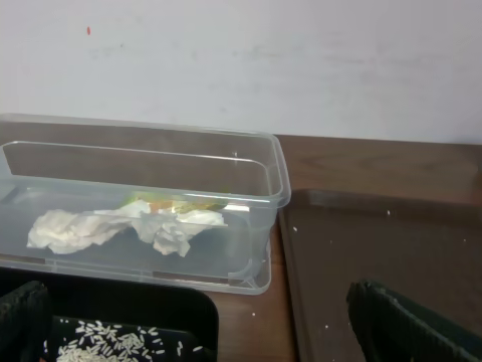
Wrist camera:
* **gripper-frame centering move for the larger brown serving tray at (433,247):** right by 26.2 centimetres, down by 15.3 centimetres
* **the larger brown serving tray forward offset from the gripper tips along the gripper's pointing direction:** 22.1 centimetres
